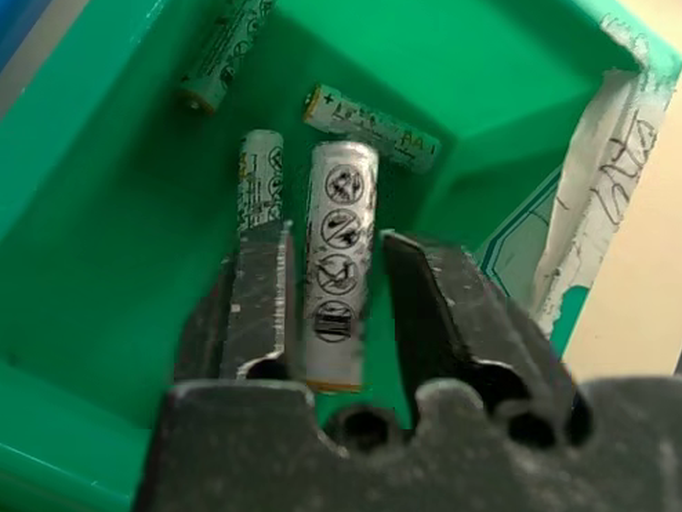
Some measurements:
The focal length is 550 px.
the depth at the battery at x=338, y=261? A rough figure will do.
5 in
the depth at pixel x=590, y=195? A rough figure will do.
5 in
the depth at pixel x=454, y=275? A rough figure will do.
3 in
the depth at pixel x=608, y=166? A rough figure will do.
5 in
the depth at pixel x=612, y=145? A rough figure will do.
5 in
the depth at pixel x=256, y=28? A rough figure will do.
7 in
